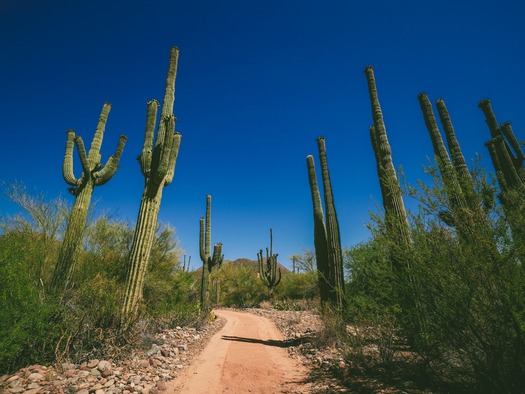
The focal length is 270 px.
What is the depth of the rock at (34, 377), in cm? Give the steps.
Edges: (27, 377), (44, 376)
Real size ≈ 21.6 cm
Apparent size = √((44 − 27)² + (377 − 376)²) = 17 px
Depth = focal length × real size / apparent size = 270 × 21.6 / 17 = 343.1 cm
